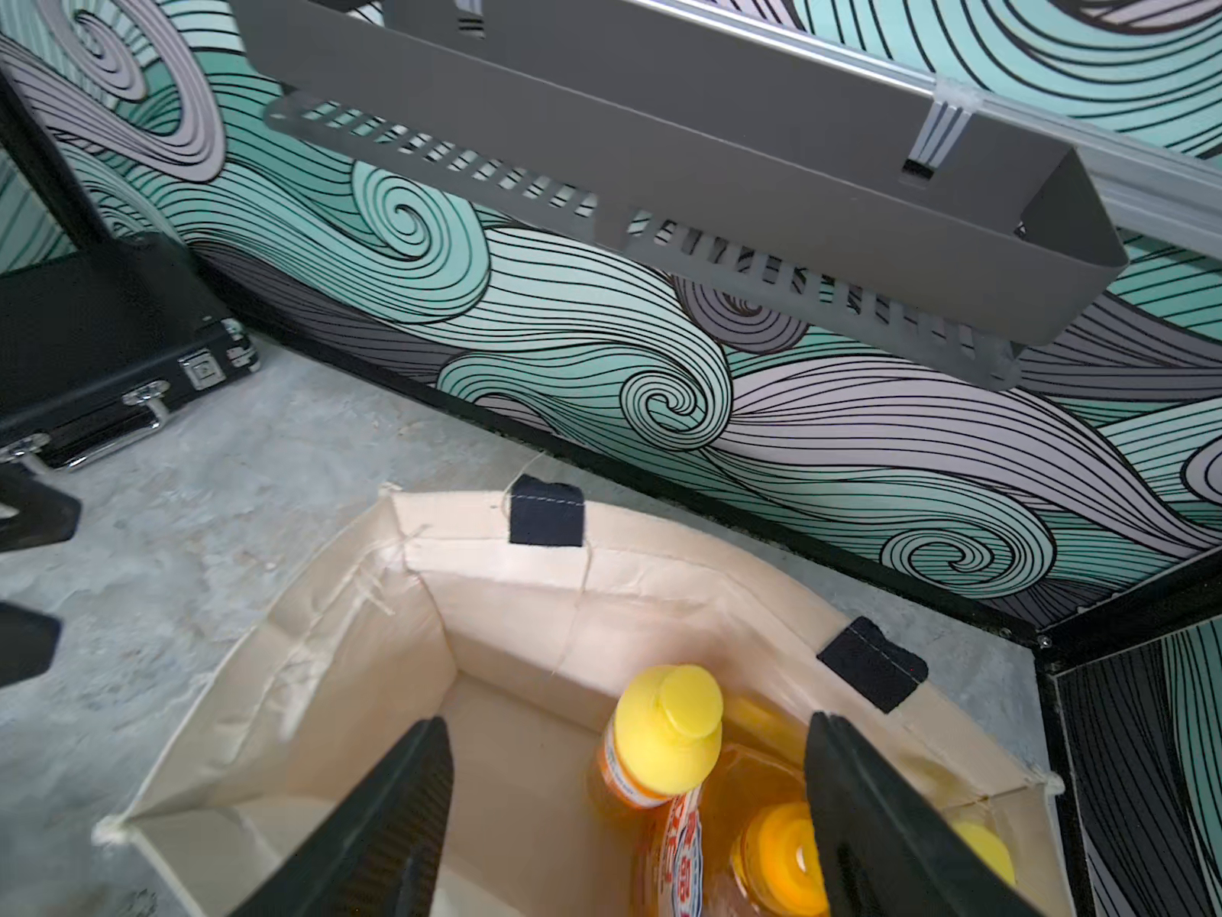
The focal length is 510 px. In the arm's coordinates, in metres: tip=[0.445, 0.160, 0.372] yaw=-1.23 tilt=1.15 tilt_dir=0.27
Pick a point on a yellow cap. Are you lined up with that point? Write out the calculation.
Yellow cap: at (775, 854)
Where the gripper would land if lowered straight down: (534, 861)
Gap right in the picture ~ 0.088 m
Gap up in the picture ~ -0.006 m
Picture right, in the arm's axes = (cos(yaw), sin(yaw)) = (cos(-1.23), sin(-1.23)) = (0.334, -0.942)
Picture up, in the arm's axes = (-sin(yaw), cos(yaw)) = (0.942, 0.334)
Move = gap right * picture right + gap up * picture up = 0.088 * (0.334, -0.942) + (-0.006) * (0.942, 0.334) = (0.024, -0.085) m
New position = tip + move = (0.445, 0.160) + (0.024, -0.085) = (0.469, 0.075) m
Length of the move = sqrt(0.024**2 + (-0.085)**2) = 0.088 m
Lined up (within 0.02 m)? 0.088 >= 0.02, so no
